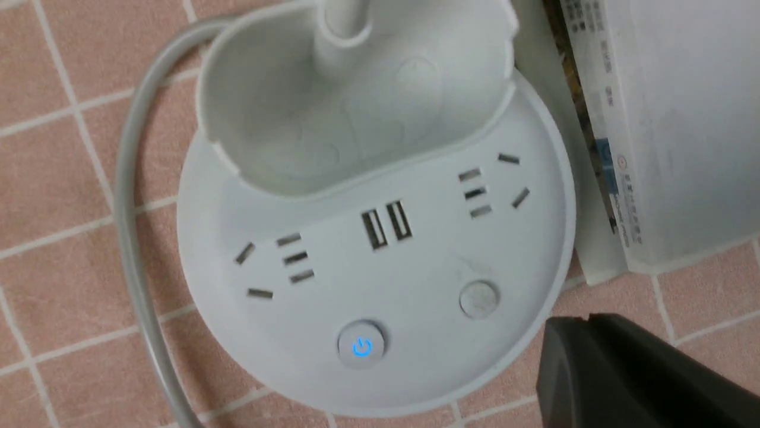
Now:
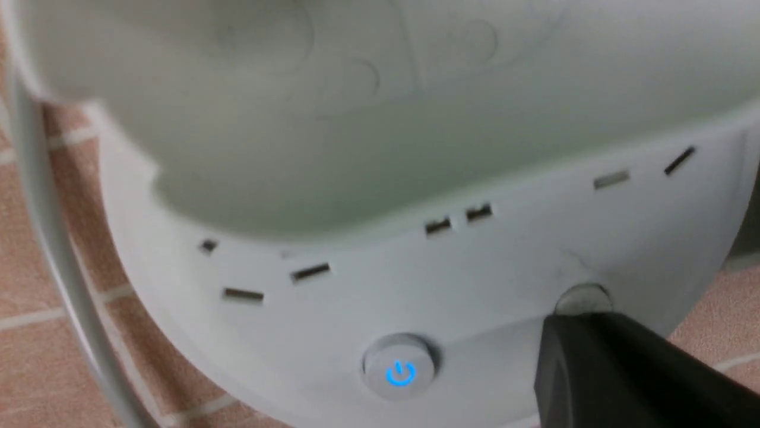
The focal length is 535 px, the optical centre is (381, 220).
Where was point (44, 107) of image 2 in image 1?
[135, 191]
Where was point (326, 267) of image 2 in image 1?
[312, 274]
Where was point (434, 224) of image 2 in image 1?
[377, 243]
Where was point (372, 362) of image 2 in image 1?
[342, 339]
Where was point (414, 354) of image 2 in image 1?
[370, 332]
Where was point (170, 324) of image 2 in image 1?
[212, 318]
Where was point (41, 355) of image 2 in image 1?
[112, 366]
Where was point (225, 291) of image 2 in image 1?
[249, 291]
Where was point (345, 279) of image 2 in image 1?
[324, 280]
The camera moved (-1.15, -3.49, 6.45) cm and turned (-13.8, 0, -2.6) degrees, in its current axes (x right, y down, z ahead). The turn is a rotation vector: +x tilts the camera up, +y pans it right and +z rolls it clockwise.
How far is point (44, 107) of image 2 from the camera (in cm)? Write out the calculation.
In image 1: (135, 191)
Lens distortion: small
Corrected for the turn = (135, 191) rotated by (13.8, 0, 2.6) degrees = (128, 46)
Disparity in x = 128 - 44 = 84 px
Pixels from centre = 128 - 381 = -253 px
Depth = (focal length × move right - pixels from centre × move ahead) / disparity = (535 × (-1.15) - (-253) × 6.45) / 84 = (-615.25 - (-1631.85)) / 84 = 1016.6 / 84 = 12.1 cm
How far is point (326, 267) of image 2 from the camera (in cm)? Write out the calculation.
In image 1: (312, 274)
Lens distortion: small
Corrected for the turn = (312, 274) rotated by (13.8, 0, 2.6) degrees = (312, 141)
Disparity in y = 141 - 267 = -126 px
Pixels from centre = 141 - 220 = -79 px
Depth = (focal length × move down - pixels from centre × move ahead) / disparity = (535 × (-3.49) - (-79) × 6.45) / (-126) = (-1867.15 - (-509.55)) / (-126) = -1357.6 / (-126) = 10.8 cm
